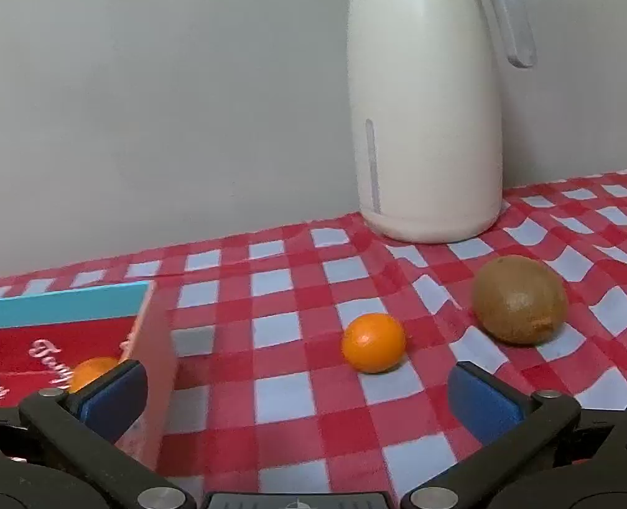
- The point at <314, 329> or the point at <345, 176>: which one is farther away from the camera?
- The point at <345, 176>
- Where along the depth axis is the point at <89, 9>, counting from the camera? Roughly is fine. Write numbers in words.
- Three hundred sixty-two millimetres
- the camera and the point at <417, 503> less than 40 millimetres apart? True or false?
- False
